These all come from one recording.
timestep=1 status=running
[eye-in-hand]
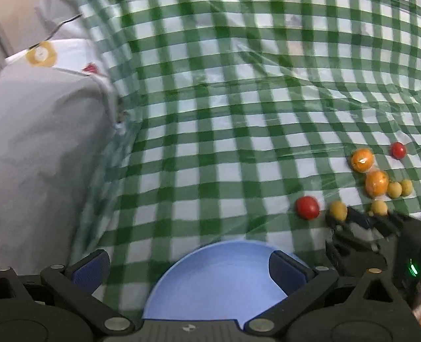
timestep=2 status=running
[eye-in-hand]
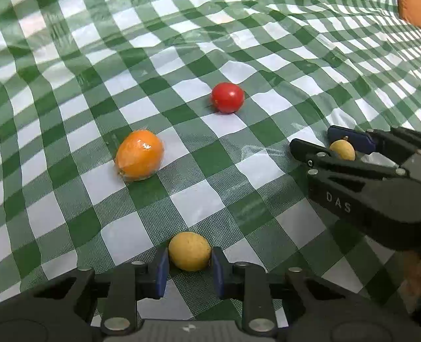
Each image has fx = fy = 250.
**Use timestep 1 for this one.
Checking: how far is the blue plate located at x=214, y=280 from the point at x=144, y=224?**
The real-world distance between the blue plate located at x=214, y=280 and the point at x=144, y=224 is approximately 11.5 centimetres.

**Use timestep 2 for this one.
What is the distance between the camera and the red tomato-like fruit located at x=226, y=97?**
The photo places the red tomato-like fruit located at x=226, y=97 at a depth of 21.6 centimetres.

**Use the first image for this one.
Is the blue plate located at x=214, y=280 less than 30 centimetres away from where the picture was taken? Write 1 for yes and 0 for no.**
1

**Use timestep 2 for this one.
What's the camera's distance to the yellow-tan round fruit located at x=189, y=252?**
Measured from the camera, the yellow-tan round fruit located at x=189, y=252 is 14.1 centimetres away.

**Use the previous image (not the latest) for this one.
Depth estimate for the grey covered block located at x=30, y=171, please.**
Relative to the camera, the grey covered block located at x=30, y=171 sits at a depth of 22.5 centimetres.

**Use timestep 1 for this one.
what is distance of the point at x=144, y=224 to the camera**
The camera sees the point at x=144, y=224 at a depth of 30.3 centimetres.

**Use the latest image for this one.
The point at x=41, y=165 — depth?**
The camera depth at the point at x=41, y=165 is 19.4 centimetres.

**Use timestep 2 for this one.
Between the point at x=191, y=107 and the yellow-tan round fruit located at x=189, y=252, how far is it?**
The straight-line distance between the yellow-tan round fruit located at x=189, y=252 and the point at x=191, y=107 is 14.3 centimetres.

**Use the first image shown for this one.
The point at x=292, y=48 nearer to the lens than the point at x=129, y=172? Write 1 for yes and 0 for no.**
0

